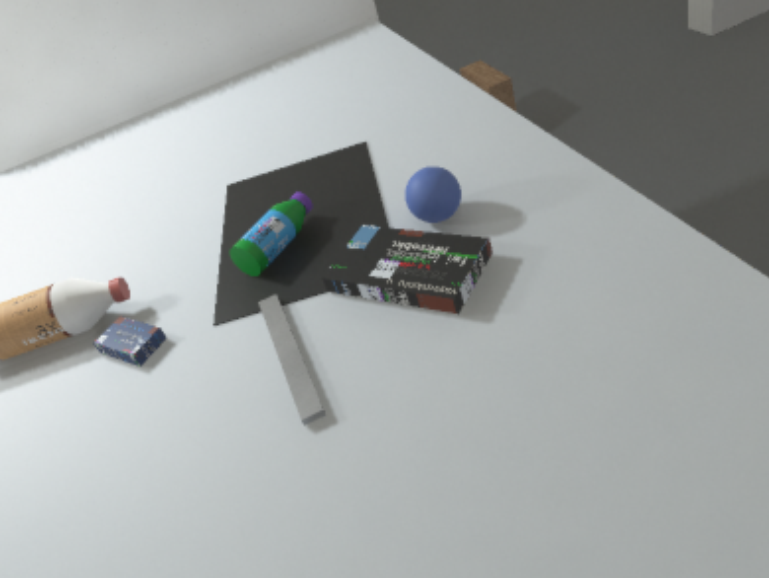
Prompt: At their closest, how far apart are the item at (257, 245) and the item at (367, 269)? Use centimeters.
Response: About 9.0 centimetres

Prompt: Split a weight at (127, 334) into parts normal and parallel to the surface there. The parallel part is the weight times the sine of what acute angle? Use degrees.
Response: About 0 degrees

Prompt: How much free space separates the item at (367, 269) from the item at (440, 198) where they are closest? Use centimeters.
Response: About 2.4 centimetres

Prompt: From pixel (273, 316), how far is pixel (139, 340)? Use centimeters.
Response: About 15.9 centimetres

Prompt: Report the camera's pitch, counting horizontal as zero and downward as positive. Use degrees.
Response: About 40 degrees

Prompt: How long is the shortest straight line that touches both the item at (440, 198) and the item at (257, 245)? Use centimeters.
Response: About 13.6 centimetres

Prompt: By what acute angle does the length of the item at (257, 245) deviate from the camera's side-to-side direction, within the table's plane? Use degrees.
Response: About 59 degrees

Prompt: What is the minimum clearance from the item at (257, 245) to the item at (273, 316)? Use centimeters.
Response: About 4.9 centimetres

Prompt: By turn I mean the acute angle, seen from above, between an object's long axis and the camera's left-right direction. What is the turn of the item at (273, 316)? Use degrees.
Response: About 68 degrees

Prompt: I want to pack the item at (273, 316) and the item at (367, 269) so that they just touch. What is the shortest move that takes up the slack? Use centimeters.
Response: About 5.4 centimetres

